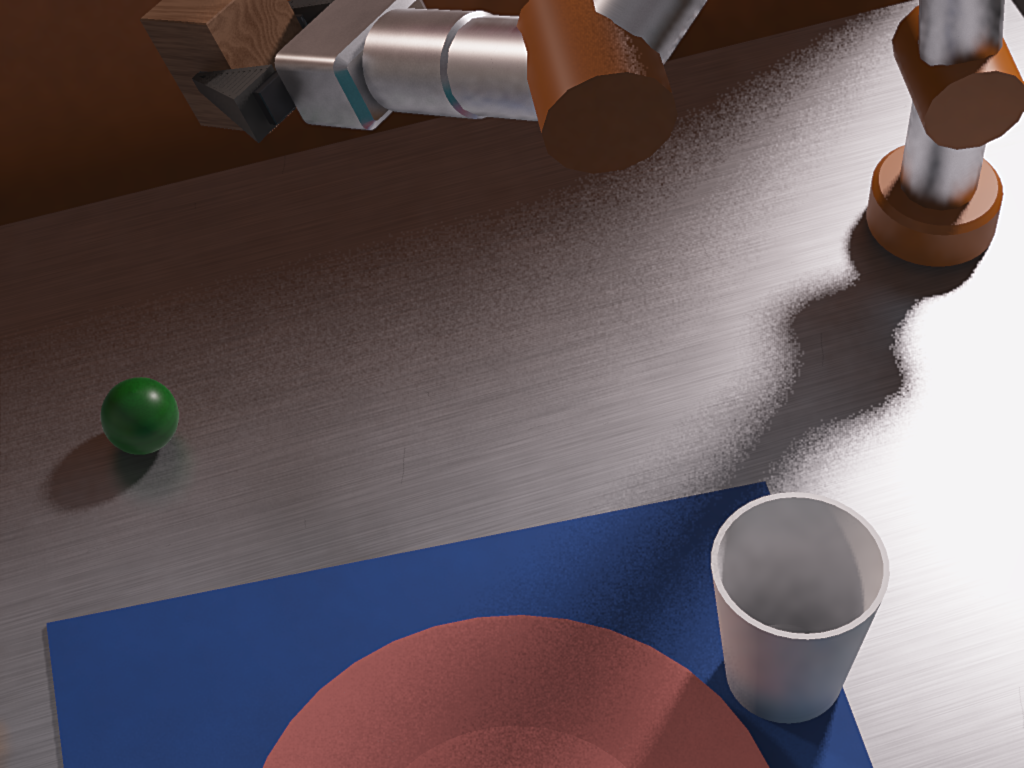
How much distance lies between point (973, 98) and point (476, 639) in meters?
0.403

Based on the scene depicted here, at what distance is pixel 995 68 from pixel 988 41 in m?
0.015

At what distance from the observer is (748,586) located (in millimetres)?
1154

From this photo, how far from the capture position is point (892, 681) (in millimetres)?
1169

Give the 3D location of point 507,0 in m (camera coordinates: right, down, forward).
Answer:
(-0.003, -0.242, 1.435)

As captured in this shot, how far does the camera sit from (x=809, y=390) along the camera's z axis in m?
1.290

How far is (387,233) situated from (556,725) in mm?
359

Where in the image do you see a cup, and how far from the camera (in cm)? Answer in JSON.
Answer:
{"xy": [795, 589], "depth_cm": 116.5}

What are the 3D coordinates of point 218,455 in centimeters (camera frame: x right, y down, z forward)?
(-16.3, 4.0, 126.7)

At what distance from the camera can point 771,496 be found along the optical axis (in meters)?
1.119

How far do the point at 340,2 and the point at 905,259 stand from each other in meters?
0.412

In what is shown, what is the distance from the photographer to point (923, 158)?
130.5 centimetres

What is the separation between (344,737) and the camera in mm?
1134

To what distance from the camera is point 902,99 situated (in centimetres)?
143.8

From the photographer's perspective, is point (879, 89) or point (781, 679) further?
point (879, 89)

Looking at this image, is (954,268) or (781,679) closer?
(781,679)

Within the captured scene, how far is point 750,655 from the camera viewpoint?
3.613 ft

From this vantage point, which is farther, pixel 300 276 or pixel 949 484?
pixel 300 276
